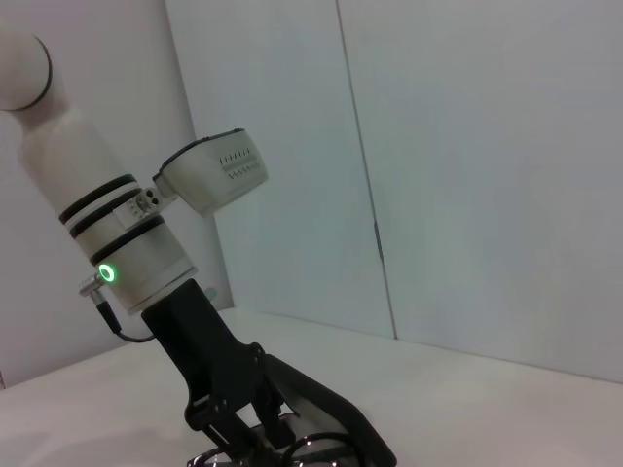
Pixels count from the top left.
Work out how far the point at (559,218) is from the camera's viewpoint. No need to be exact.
It's 54 centimeters away.
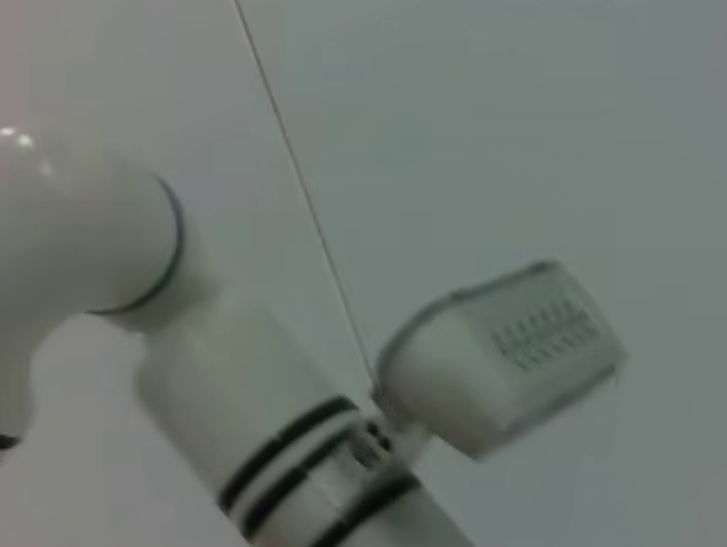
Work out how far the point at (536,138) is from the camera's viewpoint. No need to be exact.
It's 94 centimeters away.
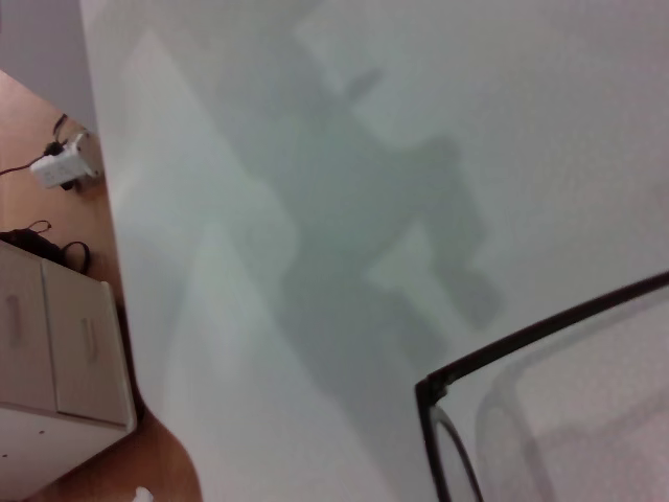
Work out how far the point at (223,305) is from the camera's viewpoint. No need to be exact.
It's 30 centimeters away.
